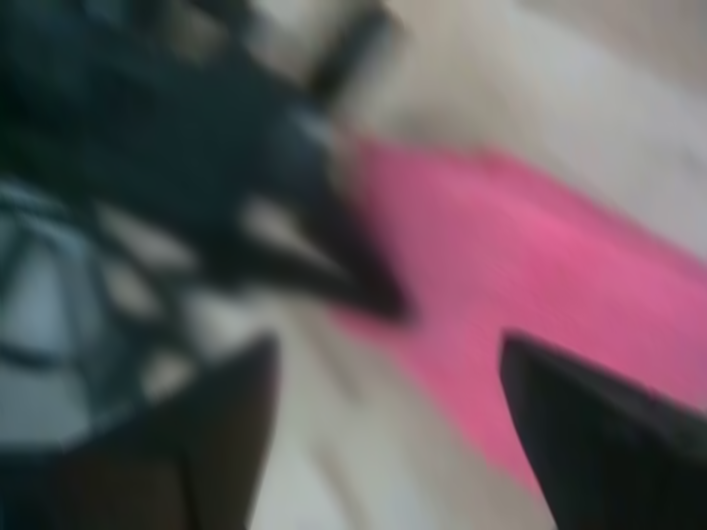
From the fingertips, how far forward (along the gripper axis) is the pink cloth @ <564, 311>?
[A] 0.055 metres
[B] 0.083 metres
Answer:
A
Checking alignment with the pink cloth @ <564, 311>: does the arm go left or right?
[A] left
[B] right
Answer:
B
